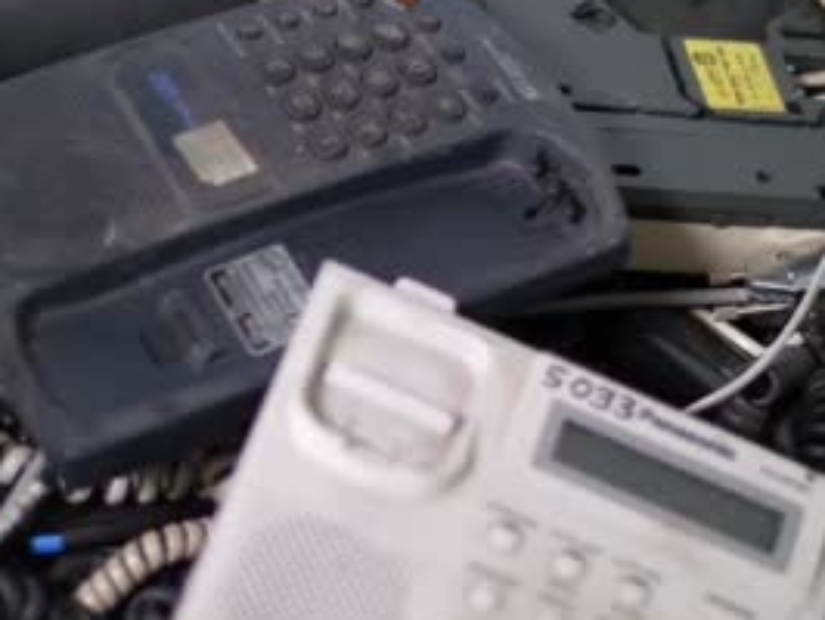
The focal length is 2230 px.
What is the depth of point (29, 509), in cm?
64.9
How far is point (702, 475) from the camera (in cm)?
60.2
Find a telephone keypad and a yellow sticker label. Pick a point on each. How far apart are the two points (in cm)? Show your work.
Telephone keypad: at (364, 72), depth ≈ 69.2 cm
Yellow sticker label: at (733, 75), depth ≈ 75.6 cm
Difference in the image plane ≈ 12.7 cm
Depth difference = 75.6 - 69.2 = 6.4 cm
Distance = sqrt(difference in the image plane^2 + depth difference^2) = sqrt(12.7^2 + 6.4^2) = 14.2 cm
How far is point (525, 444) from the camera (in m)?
0.593
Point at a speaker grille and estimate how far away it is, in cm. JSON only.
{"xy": [314, 602], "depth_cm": 56.9}
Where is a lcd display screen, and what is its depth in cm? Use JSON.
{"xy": [668, 488], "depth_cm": 59.9}
